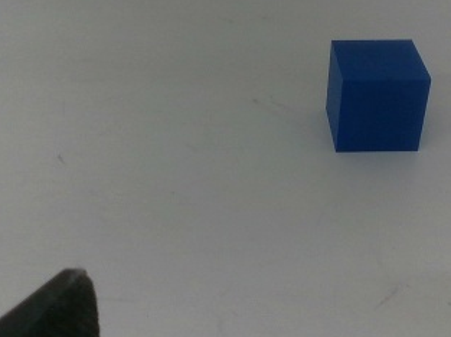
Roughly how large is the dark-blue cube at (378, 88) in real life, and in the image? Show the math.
Physical size ≈ 6.8 cm
Opposite edges: (378, 41), (378, 150)
Apparent size = 150 − 41 = 109 px
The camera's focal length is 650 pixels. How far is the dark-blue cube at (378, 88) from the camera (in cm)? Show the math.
Depth = focal length × physical size ÷ apparent size = 650 × 6.8 ÷ 109 = 40.6 cm
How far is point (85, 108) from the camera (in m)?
0.434
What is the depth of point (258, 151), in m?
0.398
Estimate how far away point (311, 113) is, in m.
0.434
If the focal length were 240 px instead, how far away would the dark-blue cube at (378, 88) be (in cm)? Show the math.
Depth = focal length × physical size ÷ apparent size = 240 × 6.8 ÷ 109 = 15.0 cm
